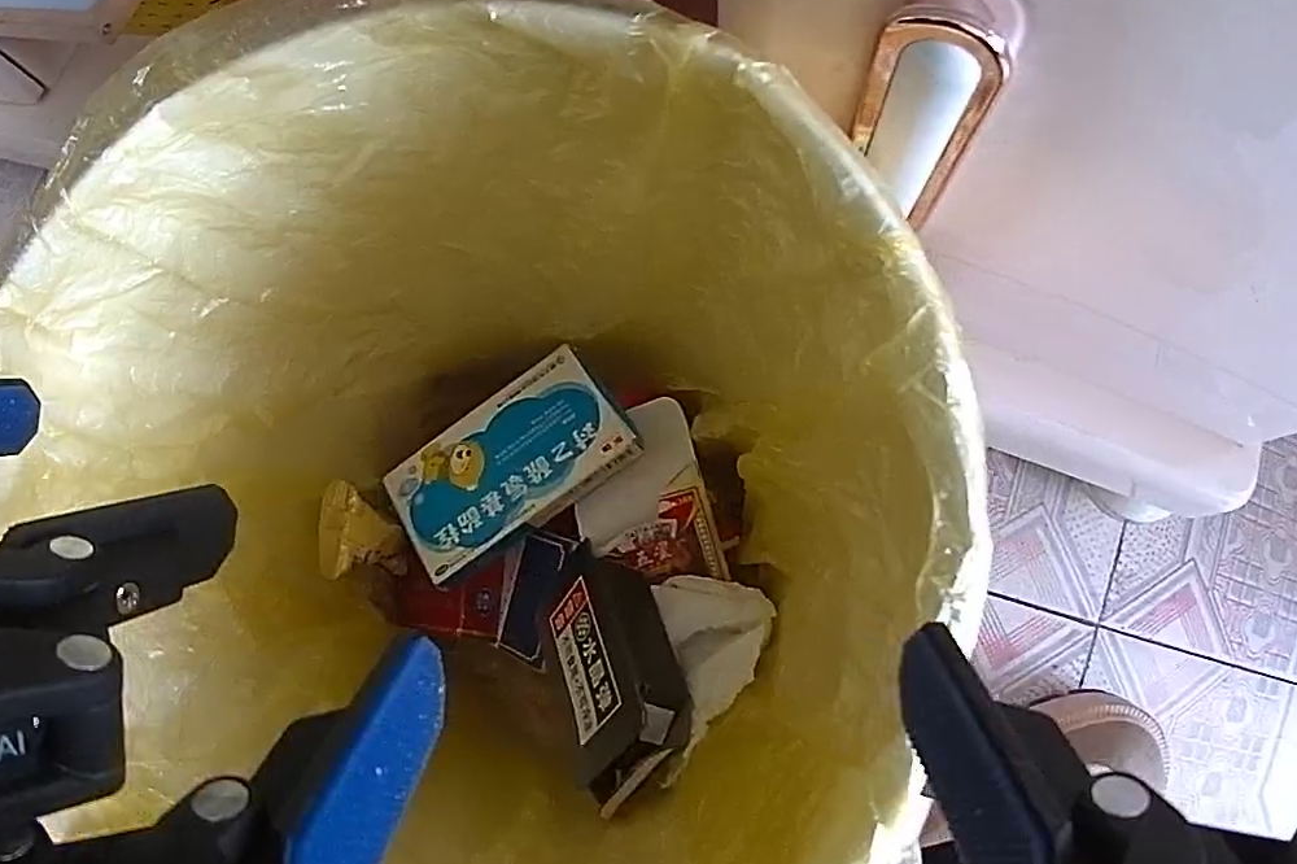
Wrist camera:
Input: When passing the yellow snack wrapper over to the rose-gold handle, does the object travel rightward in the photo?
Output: yes
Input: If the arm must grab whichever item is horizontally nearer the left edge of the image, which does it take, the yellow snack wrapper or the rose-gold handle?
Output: the yellow snack wrapper
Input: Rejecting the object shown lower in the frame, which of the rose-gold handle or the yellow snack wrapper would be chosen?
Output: the rose-gold handle
